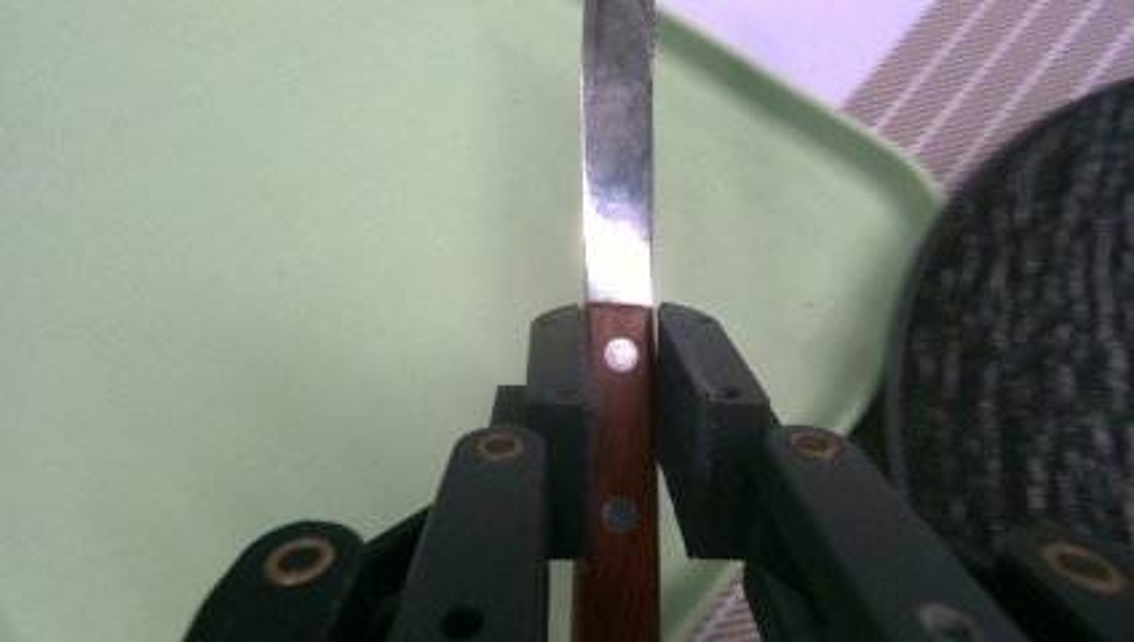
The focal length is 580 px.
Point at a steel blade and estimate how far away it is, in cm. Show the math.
Pixel: (608, 111)
Endpoints: (583, 151), (650, 152)
Span in the image = √((650 - 583)² + (152 - 151)²) = 67 px
Actual span ≈ 1.1 cm
Distance from the camera = focal length × actual span / span in the image = 580 × 1.1 / 67 = 9.5 cm
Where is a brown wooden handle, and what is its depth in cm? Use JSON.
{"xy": [616, 573], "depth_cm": 8.9}
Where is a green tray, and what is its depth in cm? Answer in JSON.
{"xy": [290, 167], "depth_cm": 19.4}
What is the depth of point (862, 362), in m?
0.15
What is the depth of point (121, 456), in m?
0.17
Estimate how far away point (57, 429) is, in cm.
17.5
